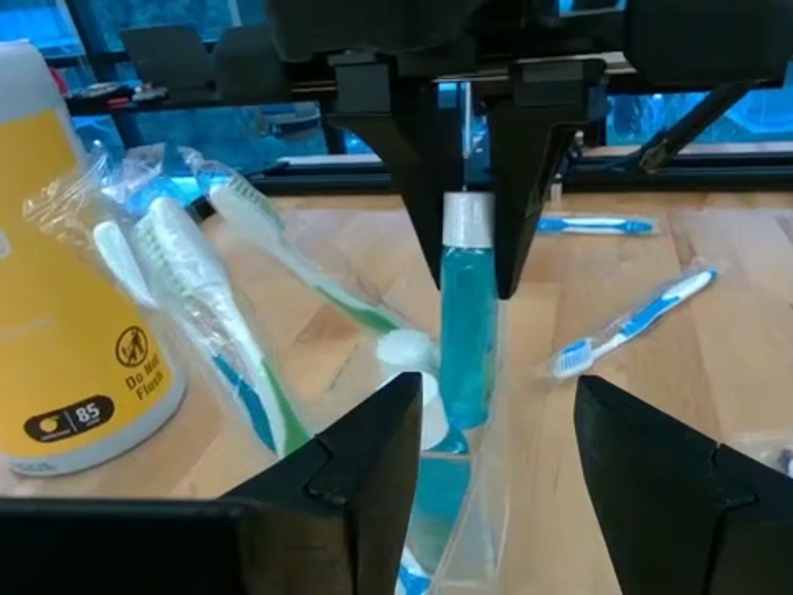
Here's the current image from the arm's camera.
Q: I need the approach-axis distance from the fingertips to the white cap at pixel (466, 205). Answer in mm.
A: around 96 mm
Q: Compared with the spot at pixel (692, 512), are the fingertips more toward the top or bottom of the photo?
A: top
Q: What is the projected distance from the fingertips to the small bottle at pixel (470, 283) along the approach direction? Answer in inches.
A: around 3.6 in
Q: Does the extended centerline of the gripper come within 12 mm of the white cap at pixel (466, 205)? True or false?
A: false
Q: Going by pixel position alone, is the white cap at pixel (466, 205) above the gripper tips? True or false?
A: true
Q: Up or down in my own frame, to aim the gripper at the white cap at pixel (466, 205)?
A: up
